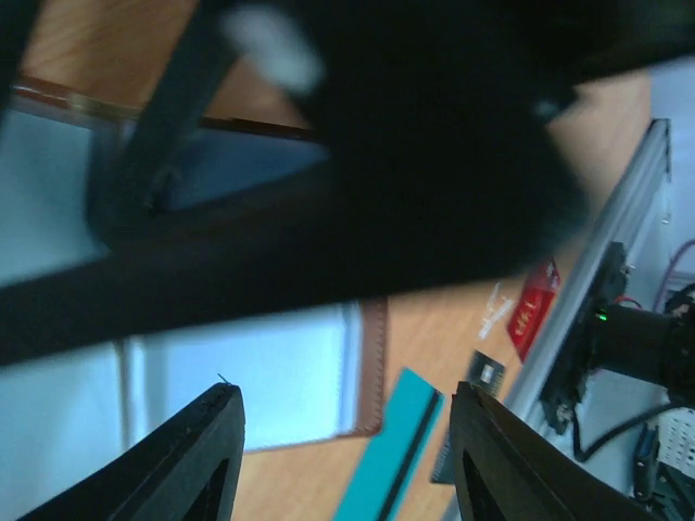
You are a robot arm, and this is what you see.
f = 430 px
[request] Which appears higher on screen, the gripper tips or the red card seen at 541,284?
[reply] the red card seen at 541,284
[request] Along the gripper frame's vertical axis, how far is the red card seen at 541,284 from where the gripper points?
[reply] down: 90 mm
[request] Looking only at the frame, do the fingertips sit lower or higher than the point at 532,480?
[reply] higher
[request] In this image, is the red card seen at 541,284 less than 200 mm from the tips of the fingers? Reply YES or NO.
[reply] NO
